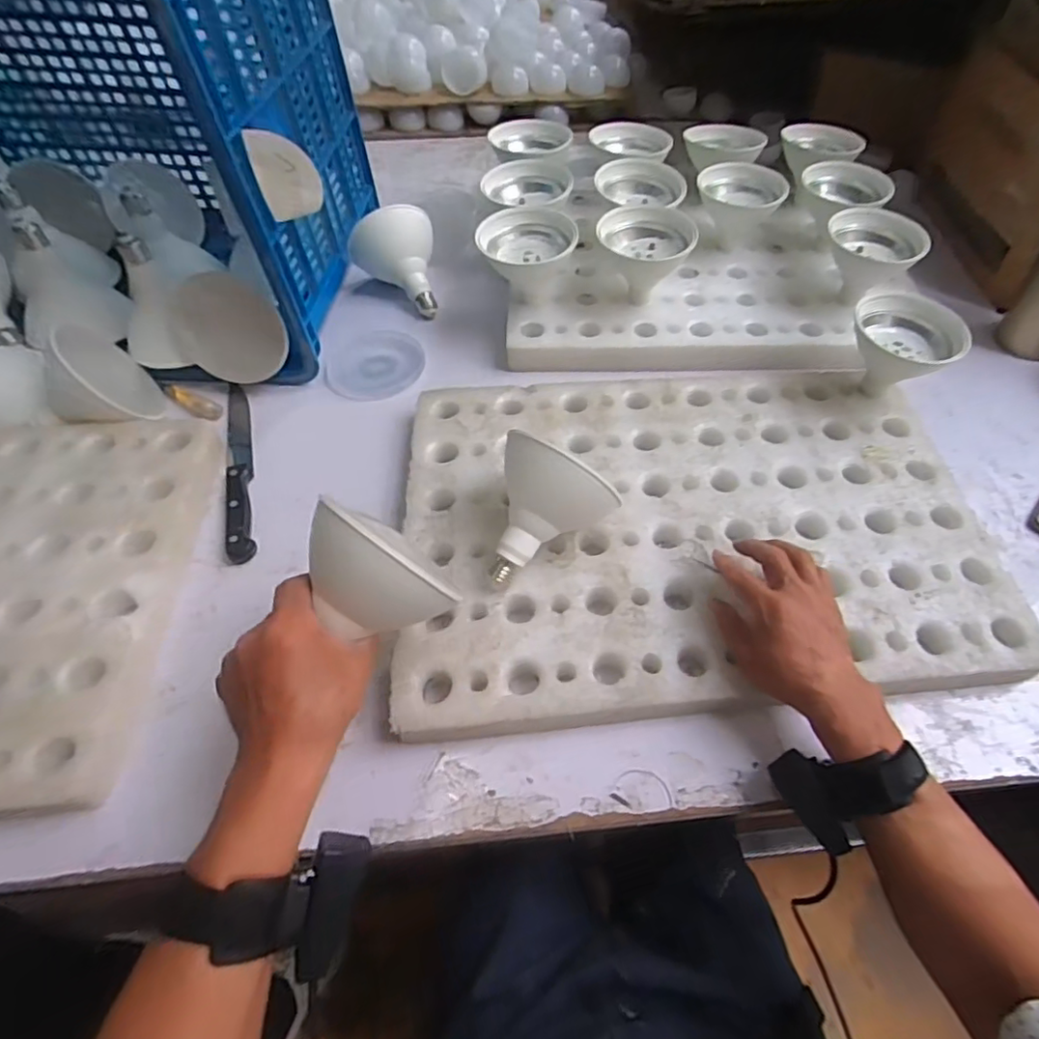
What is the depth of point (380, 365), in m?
0.722
